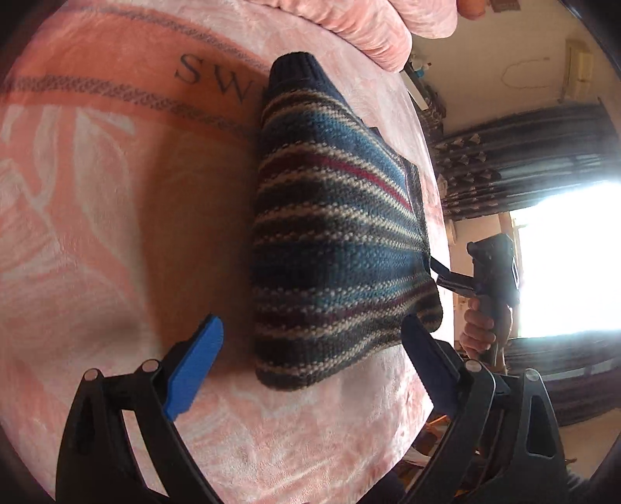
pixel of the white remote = No white remote in this image.
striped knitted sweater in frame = True.
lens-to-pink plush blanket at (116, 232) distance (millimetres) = 89
